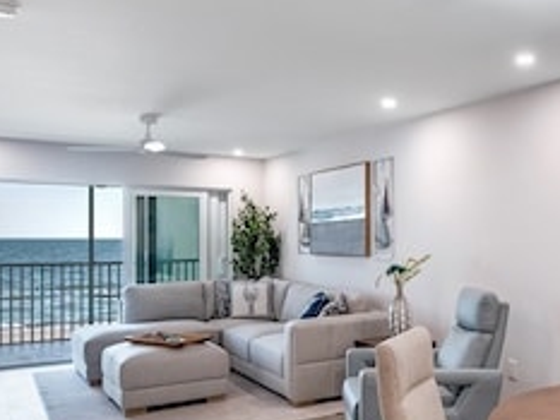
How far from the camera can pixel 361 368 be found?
3910 millimetres

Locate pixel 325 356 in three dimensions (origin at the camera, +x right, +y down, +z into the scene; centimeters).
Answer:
(43, 121, 496)

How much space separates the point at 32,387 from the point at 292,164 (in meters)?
3.52

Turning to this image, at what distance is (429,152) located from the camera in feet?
16.6

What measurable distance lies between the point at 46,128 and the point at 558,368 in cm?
531

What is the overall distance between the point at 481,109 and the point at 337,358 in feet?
7.72

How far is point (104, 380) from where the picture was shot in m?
5.59

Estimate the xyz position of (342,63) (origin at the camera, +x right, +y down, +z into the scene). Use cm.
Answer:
(43, -90, 378)

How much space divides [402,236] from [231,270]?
10.6 ft

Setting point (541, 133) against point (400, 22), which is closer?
point (400, 22)

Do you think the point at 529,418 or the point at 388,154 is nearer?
the point at 529,418

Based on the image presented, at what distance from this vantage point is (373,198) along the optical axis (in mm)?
5841

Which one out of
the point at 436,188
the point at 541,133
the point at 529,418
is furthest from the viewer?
the point at 436,188

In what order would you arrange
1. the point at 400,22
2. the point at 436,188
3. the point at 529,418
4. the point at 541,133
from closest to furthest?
1. the point at 529,418
2. the point at 400,22
3. the point at 541,133
4. the point at 436,188

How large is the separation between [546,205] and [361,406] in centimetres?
182

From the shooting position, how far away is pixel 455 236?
4.70 metres

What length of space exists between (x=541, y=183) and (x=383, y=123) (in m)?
2.08

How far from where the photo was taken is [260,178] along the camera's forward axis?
845cm

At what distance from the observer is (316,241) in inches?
271

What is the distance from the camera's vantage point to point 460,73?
12.4 ft

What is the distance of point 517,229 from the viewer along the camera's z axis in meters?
4.05

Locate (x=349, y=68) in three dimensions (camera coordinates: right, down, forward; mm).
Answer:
(488, -892, 3865)
